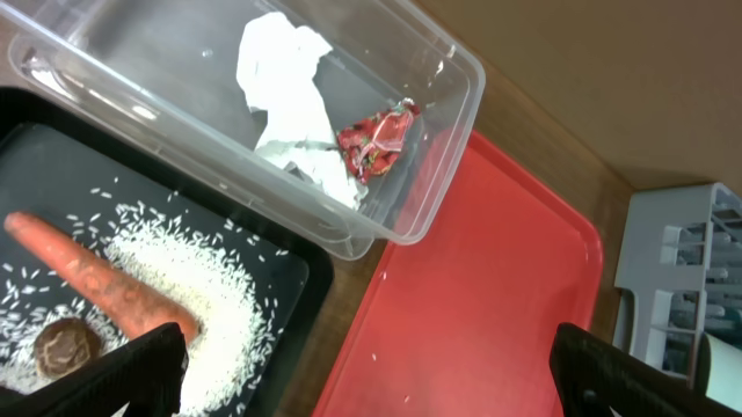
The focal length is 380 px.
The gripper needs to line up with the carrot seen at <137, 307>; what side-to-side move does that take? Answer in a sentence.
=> Compared with the fingertips, the carrot seen at <137, 307> sits off to the side by 6.3 in to the left.
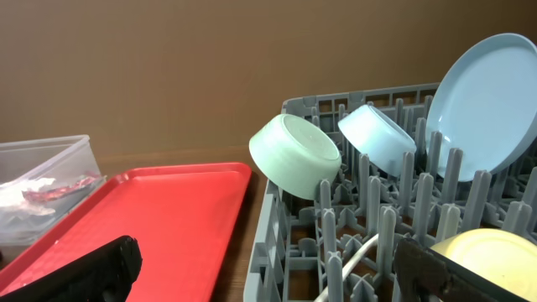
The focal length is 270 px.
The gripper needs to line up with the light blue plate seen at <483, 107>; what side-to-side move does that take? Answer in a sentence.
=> Compared with the fingertips, the light blue plate seen at <483, 107> sits off to the side by 11.4 in to the right.
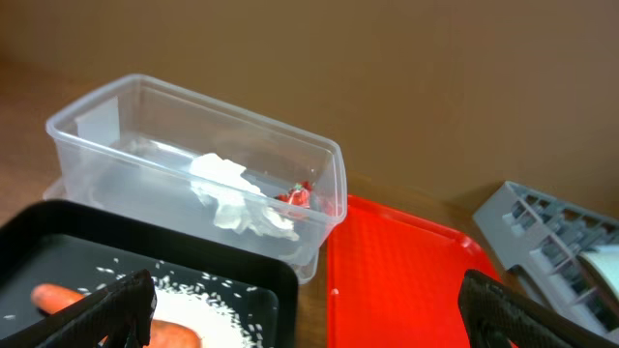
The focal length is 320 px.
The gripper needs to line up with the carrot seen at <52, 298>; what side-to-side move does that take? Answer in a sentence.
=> Compared with the fingertips, the carrot seen at <52, 298> sits off to the side by 8.2 in to the left.
